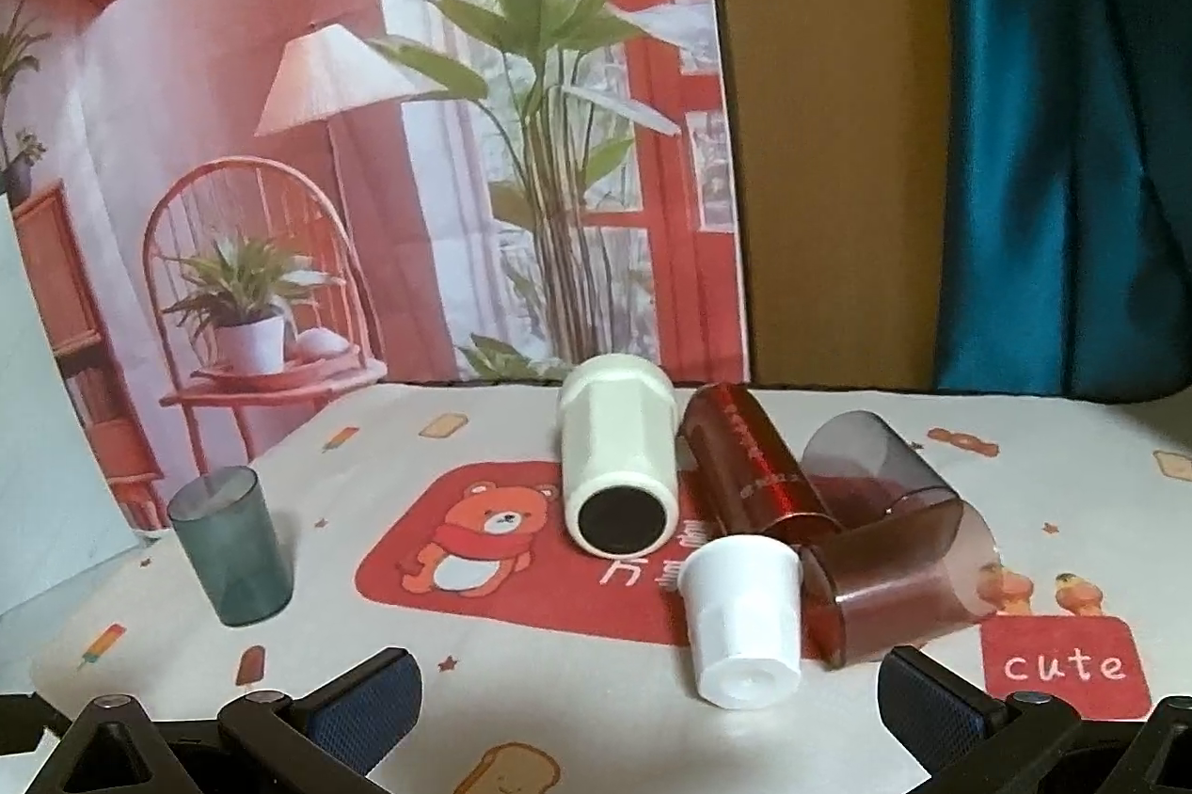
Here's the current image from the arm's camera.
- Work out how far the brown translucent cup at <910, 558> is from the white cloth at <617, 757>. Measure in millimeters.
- approximately 169 mm
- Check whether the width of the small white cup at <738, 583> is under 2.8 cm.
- no
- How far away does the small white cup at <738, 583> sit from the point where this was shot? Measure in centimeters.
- approximately 32.5 cm
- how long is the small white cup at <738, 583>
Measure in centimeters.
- approximately 8.4 cm
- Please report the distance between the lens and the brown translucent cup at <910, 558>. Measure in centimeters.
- approximately 32.3 cm
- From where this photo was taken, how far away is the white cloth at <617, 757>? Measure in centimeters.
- approximately 31.3 cm
